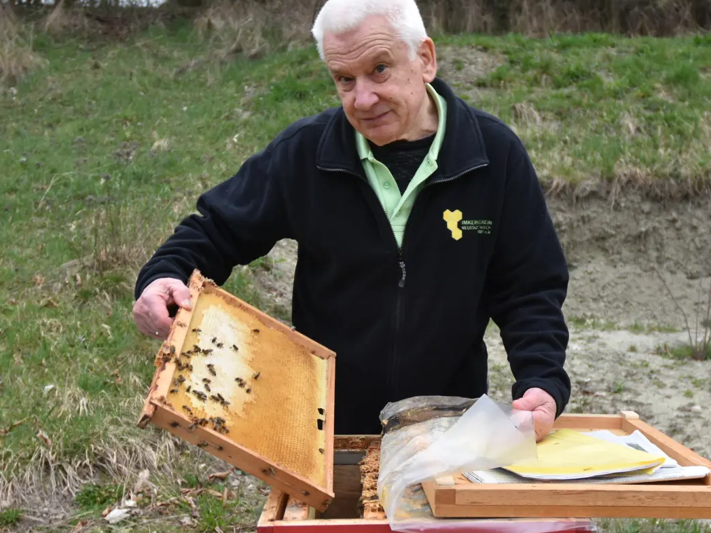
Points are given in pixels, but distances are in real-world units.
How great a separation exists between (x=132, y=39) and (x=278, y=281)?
382 inches

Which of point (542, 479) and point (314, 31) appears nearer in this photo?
point (542, 479)

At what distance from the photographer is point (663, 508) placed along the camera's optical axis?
183cm

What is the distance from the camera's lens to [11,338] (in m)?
6.39

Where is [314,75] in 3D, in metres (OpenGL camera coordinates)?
(-0.58, 2.71, -13.23)

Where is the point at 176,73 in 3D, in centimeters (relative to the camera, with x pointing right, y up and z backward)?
(-281, 303, -1484)

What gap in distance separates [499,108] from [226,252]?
366 inches

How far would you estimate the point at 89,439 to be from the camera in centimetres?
507

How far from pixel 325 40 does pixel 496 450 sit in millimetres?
1159

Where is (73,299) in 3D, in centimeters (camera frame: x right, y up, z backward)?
(-213, -25, -722)

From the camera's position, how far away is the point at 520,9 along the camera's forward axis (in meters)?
15.2

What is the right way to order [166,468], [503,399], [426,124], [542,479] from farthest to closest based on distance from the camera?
[503,399], [166,468], [426,124], [542,479]

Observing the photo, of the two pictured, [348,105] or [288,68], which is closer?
[348,105]

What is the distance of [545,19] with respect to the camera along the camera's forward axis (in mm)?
14663

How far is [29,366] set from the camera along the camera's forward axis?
5927 mm

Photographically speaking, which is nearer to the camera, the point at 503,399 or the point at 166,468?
the point at 166,468

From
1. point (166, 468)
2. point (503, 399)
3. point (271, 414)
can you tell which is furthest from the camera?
point (503, 399)

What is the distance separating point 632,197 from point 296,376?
841 centimetres

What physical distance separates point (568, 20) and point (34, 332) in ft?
36.0

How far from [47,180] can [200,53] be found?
5.25 meters

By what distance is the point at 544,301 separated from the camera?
2.53 m

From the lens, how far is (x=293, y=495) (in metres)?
2.07

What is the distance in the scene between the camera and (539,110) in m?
11.5
